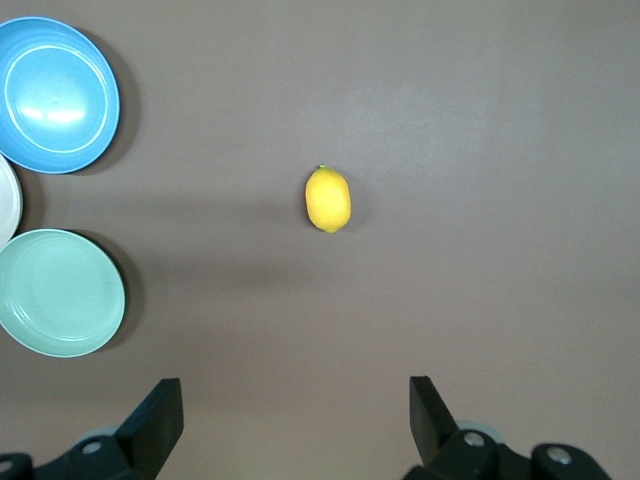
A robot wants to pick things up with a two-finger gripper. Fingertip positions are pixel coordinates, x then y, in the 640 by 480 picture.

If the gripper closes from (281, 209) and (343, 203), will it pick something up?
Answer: No

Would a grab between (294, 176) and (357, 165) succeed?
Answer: No

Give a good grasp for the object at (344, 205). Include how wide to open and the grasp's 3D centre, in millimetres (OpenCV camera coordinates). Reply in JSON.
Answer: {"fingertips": [[299, 203], [356, 194]], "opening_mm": 79, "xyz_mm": [8, -58, 530]}

